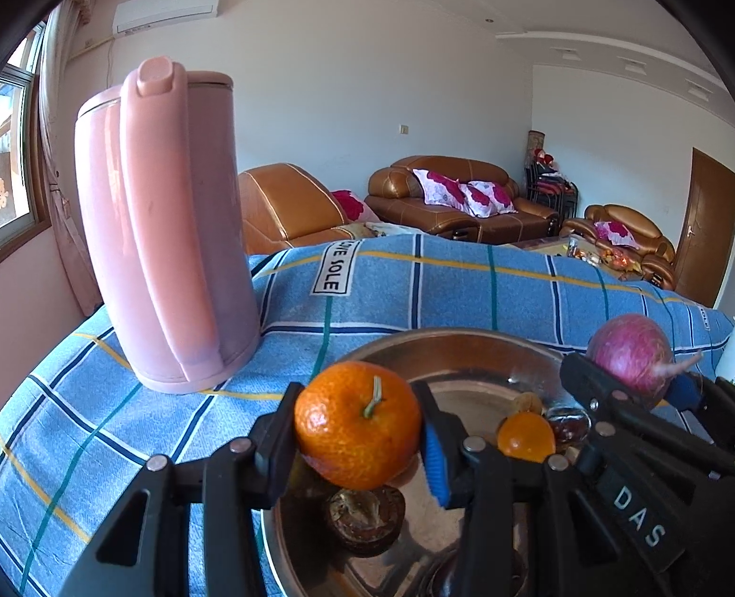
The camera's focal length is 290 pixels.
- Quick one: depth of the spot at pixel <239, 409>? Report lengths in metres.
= 0.178
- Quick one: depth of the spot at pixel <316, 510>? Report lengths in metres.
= 0.116
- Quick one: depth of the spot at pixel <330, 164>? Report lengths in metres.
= 2.237
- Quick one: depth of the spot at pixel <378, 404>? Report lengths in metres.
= 0.086
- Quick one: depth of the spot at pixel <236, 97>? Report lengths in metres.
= 1.597
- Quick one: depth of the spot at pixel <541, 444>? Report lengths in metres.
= 0.131
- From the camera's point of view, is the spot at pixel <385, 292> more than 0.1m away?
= Yes
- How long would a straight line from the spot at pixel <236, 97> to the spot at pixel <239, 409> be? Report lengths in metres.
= 2.281
